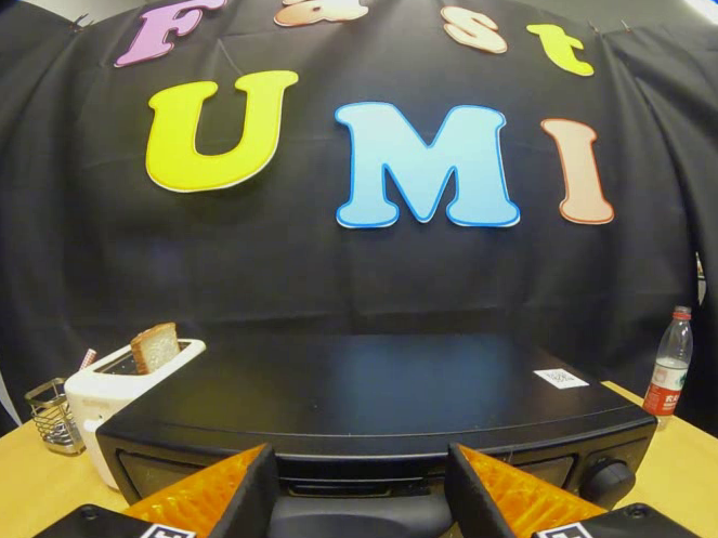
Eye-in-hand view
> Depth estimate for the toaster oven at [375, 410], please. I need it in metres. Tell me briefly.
0.173 m, roughly.
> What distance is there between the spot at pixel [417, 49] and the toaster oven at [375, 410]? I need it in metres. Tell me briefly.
Best guess: 0.803 m.
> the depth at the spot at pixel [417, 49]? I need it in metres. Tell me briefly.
0.617 m.
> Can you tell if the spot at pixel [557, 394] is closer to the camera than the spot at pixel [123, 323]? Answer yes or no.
yes
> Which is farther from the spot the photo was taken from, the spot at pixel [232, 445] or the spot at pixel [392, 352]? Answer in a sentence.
The more distant is the spot at pixel [392, 352].
